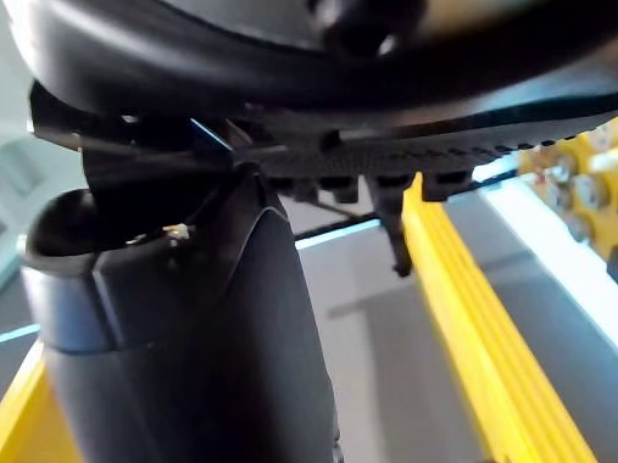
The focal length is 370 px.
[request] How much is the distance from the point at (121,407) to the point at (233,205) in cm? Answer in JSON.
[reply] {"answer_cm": 3.6}
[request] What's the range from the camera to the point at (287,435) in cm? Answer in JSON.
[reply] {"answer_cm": 7.3}
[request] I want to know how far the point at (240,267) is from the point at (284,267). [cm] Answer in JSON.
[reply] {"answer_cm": 2.0}
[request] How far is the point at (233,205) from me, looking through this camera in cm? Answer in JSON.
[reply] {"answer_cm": 6.7}
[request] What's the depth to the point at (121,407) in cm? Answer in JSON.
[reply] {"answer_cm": 5.9}
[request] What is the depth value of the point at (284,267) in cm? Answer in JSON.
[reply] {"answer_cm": 8.4}
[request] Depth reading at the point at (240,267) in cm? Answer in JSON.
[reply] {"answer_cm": 6.5}
